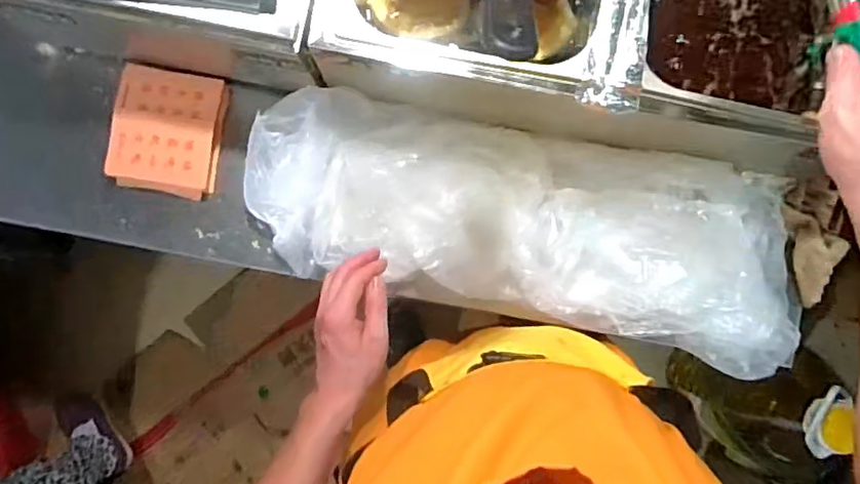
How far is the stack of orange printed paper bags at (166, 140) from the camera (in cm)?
75.2
